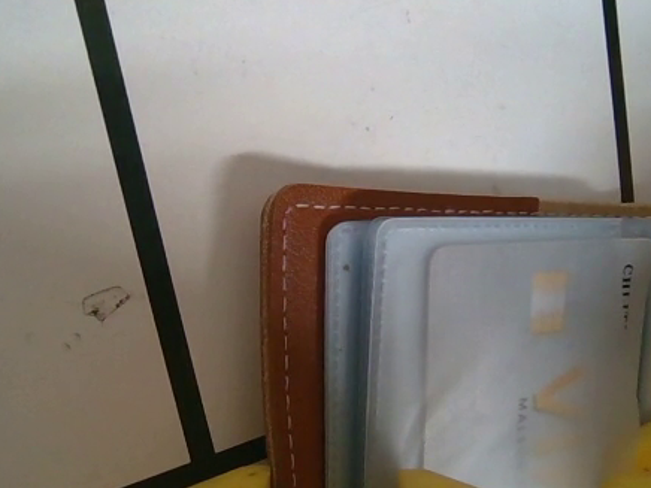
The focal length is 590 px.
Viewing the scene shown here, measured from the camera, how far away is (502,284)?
0.321 feet

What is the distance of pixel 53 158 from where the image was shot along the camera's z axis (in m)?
0.082

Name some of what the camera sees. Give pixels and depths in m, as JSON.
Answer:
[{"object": "pale credit card", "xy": [529, 370], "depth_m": 0.102}]

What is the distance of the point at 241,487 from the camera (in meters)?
0.080

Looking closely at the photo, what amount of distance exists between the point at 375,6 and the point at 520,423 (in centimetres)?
7.6

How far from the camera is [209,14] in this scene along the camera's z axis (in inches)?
3.53

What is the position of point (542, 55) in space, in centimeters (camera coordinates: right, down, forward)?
(4.2, -3.6, 11.6)

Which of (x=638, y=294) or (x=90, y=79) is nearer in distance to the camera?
(x=90, y=79)

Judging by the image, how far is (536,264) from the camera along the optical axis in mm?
101

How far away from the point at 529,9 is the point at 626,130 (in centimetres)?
3.5

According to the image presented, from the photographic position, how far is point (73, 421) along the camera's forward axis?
84 millimetres

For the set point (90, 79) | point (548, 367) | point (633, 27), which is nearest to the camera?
point (90, 79)

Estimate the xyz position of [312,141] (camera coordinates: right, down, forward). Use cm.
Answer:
(-0.2, -1.7, 9.7)

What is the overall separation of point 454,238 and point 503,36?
4.4 cm

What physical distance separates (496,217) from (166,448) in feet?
0.210

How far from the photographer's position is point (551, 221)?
0.333 feet

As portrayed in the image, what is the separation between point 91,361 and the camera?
0.085 meters

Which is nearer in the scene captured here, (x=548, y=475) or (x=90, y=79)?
(x=90, y=79)
